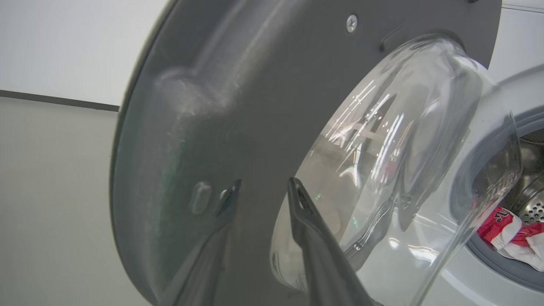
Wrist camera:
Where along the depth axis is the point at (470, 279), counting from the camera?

375 mm.

